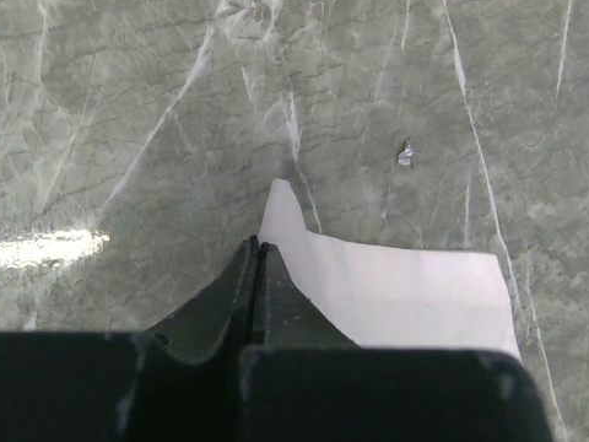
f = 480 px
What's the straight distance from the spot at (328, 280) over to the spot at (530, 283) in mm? Approximately 119 mm.
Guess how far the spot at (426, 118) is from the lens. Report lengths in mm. Approximately 246 mm.
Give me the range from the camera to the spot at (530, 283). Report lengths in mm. Approximately 266 mm.
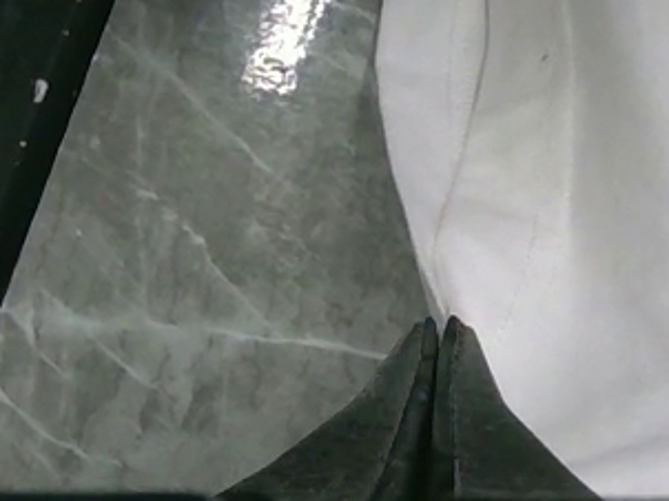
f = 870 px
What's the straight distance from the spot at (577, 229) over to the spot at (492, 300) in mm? Approximately 25 mm.
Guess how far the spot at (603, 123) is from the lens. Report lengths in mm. Approximately 189 mm.
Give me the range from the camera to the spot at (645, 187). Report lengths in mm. Approximately 183 mm.
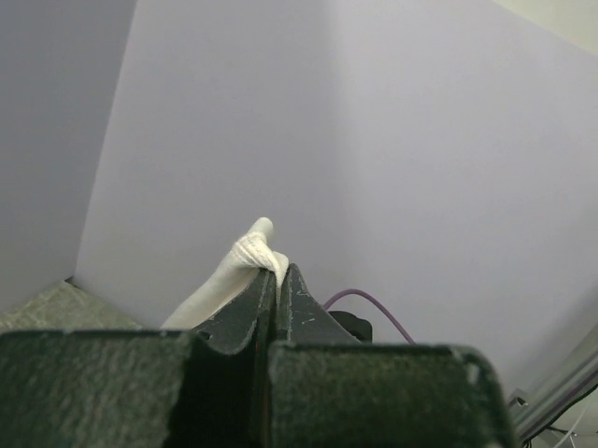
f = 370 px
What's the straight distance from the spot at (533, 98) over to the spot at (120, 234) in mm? Approximately 840 mm.
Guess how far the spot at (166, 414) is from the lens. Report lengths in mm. Approximately 32 mm.
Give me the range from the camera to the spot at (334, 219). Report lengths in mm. Approximately 693 mm.
